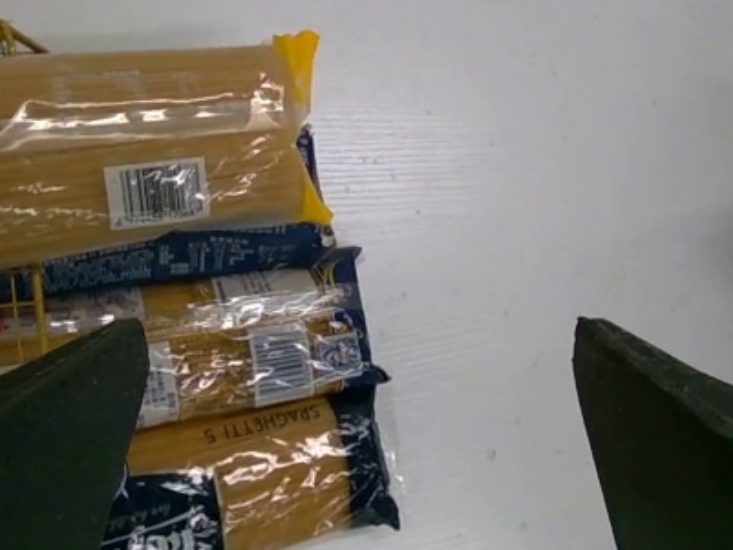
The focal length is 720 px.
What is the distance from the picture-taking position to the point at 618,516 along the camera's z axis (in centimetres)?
12.3

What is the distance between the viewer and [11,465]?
0.099 metres

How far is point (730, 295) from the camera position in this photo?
501 mm

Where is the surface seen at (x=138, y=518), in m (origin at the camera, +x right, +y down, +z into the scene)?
(-0.098, 0.104, 0.311)

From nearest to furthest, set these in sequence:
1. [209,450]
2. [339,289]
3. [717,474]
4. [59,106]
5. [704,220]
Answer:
1. [717,474]
2. [59,106]
3. [209,450]
4. [339,289]
5. [704,220]

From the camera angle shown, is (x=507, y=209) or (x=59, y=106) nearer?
(x=59, y=106)

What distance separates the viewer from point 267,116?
0.288 meters

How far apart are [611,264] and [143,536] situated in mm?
324

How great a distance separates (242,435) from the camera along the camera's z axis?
0.338 metres

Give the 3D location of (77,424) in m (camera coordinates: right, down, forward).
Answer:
(-0.047, 0.025, 0.119)

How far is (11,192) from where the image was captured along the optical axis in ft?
0.824

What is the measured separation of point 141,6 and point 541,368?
310 millimetres

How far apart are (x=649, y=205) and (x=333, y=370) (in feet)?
0.880

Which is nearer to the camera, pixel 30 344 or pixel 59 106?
pixel 59 106

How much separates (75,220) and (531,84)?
315 mm

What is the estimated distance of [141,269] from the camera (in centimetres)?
33.6

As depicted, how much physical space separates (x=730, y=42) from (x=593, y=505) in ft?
1.204

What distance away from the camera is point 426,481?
39.9 centimetres

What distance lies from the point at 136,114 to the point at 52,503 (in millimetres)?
186

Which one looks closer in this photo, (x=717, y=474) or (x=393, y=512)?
(x=717, y=474)

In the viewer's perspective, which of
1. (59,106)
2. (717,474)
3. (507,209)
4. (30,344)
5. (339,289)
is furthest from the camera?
(507,209)

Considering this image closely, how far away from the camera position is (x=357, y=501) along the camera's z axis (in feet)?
1.163

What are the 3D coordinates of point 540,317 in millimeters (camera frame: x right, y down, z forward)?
(108, 26, 442)
